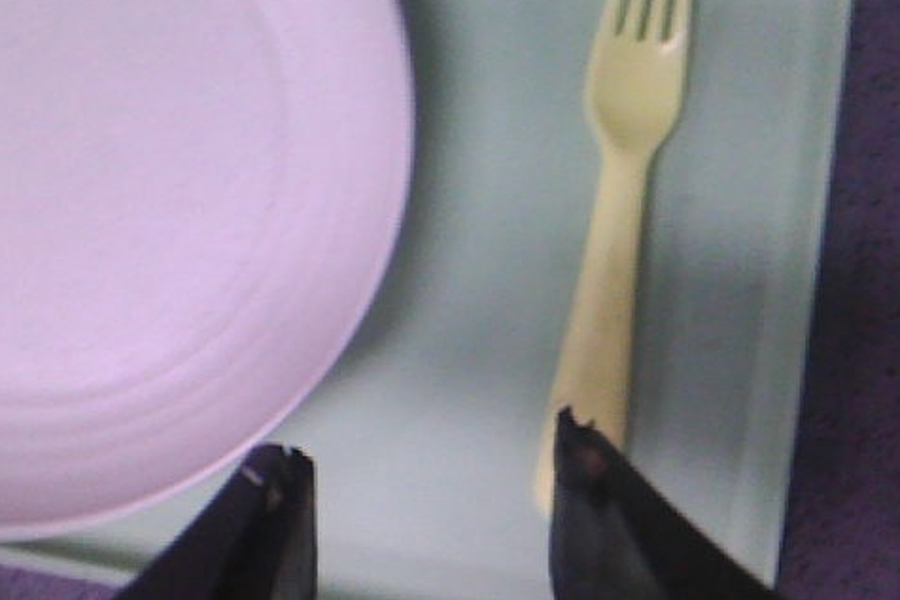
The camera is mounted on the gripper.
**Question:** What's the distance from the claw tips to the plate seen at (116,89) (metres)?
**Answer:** 0.187 m

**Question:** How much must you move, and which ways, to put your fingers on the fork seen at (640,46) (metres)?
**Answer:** right 0.059 m / up 0.034 m / forward 0.162 m

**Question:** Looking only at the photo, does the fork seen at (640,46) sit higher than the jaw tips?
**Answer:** yes

